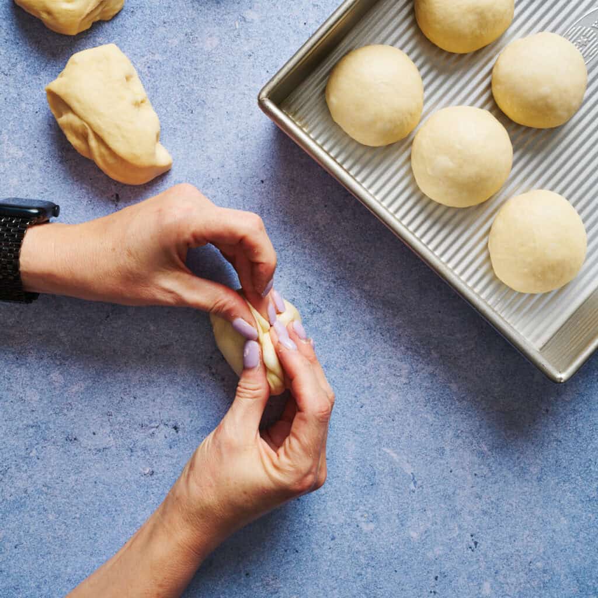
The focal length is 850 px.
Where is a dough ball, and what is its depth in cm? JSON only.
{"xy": [108, 115], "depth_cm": 54.3}
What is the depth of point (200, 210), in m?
0.52
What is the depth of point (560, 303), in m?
0.57
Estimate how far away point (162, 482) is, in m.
0.58
